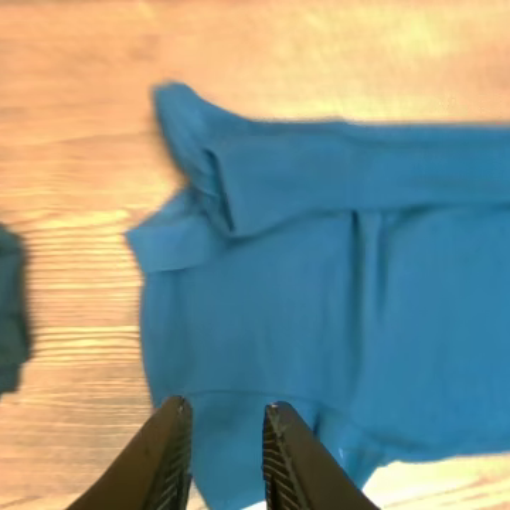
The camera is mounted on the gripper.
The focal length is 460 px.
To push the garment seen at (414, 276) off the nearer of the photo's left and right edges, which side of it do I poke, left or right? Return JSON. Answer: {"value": "left"}
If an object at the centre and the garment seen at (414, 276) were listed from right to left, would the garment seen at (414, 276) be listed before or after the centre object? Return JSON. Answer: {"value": "before"}
